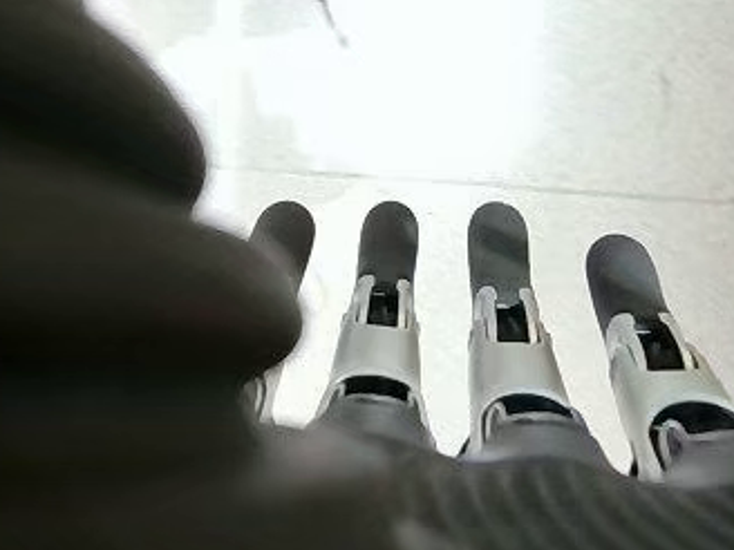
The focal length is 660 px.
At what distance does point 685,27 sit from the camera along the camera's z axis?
0.56 m

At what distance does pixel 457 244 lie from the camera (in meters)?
0.63

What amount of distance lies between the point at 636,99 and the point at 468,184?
0.550ft

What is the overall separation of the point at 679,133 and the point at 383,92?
10.73 inches

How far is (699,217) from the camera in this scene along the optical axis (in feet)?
2.03

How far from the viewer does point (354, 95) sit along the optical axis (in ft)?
1.90

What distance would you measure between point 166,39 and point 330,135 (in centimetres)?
16.2

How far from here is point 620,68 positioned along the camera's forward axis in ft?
1.88

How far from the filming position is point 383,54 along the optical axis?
568 mm

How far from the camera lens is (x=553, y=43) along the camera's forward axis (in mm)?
565

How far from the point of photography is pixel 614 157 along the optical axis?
0.60 metres

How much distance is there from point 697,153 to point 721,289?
14.0 cm

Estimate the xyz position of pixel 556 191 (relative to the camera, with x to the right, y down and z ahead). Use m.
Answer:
(0.178, -0.079, 0.610)

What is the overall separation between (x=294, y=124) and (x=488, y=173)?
184 mm

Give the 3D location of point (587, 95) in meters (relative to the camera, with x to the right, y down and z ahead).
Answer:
(0.200, -0.163, 0.580)

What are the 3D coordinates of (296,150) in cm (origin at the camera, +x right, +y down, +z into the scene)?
(-6.2, -11.4, 59.5)

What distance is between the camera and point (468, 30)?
56.1cm

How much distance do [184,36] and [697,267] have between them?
0.52m
